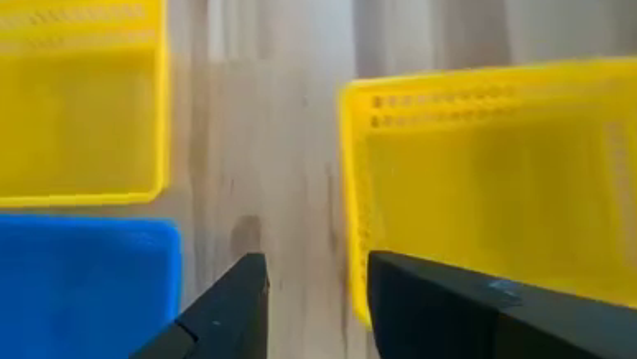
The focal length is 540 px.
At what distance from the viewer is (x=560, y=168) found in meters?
0.303

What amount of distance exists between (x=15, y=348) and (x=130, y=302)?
2.98 inches

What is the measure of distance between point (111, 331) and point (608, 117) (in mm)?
296

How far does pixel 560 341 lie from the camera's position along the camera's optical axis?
0.052 meters

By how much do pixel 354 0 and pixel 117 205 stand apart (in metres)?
0.187

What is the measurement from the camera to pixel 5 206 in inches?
10.79

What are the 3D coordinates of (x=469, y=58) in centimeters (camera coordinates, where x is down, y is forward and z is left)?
(-6.9, 31.5, -8.6)

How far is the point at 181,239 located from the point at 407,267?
0.234 metres

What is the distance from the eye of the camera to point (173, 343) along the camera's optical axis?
65 mm

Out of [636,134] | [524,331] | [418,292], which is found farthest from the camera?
[636,134]

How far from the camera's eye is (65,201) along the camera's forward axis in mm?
274

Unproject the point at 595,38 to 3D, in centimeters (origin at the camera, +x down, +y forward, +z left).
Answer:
(-7.9, 31.4, -15.5)

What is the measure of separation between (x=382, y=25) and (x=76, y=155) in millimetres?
200

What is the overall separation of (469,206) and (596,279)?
7.4 cm

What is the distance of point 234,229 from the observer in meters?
0.304

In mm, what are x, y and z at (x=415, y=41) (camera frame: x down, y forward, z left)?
(-80, 318, -56)

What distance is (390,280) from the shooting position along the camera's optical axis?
9.3 cm

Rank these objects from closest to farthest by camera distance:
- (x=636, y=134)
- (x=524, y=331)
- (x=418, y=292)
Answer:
(x=524, y=331)
(x=418, y=292)
(x=636, y=134)

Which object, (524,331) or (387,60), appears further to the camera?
(387,60)

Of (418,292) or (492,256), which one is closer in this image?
(418,292)

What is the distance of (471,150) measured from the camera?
0.306 m

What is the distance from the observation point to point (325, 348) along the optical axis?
293mm

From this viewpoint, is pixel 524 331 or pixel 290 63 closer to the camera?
pixel 524 331
